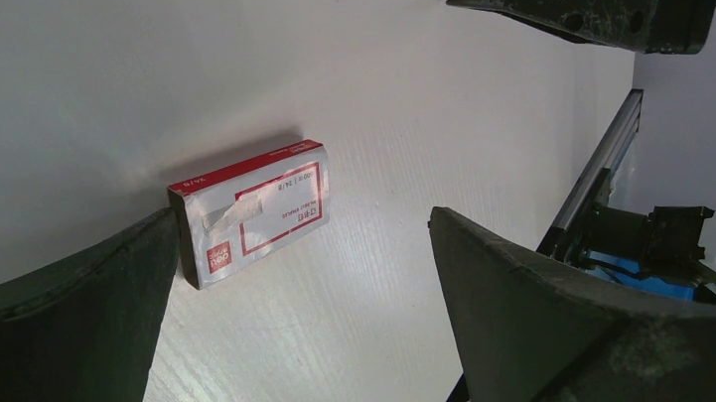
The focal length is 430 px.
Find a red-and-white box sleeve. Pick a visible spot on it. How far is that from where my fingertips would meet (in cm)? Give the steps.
Where the fingertips would meet: at (304, 217), depth ~ 14.9 cm
Red-and-white box sleeve: at (258, 208), depth ~ 16.4 cm
Ahead = object depth - fingertip depth = 16.4 - 14.9 = 1.5 cm
Right of the fingertips ~ -1.8 cm
Down from the fingertips ~ -0.2 cm
Total distance = sqrt(ahead**2 + right**2 + down**2) = sqrt(1.5**2 + (-1.8)**2 + (-0.2)**2) = 2.4 cm
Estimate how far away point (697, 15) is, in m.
0.148
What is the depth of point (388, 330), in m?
0.278
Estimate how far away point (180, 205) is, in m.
0.146
